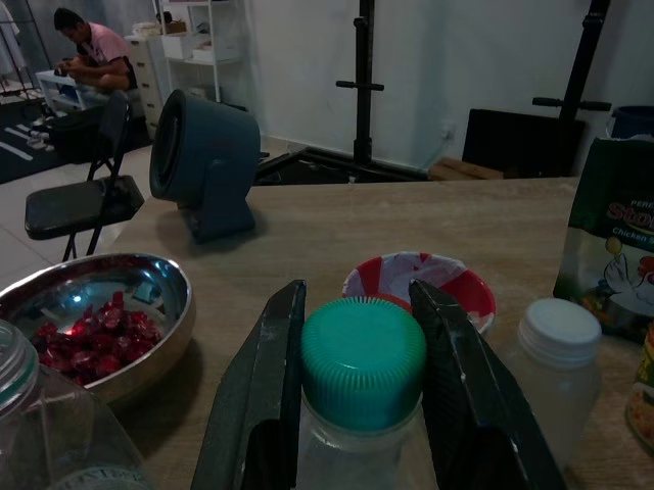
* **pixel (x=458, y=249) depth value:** 512 mm
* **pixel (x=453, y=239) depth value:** 535 mm
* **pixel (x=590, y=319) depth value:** 203 mm
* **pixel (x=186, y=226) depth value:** 599 mm
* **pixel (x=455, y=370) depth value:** 72 mm
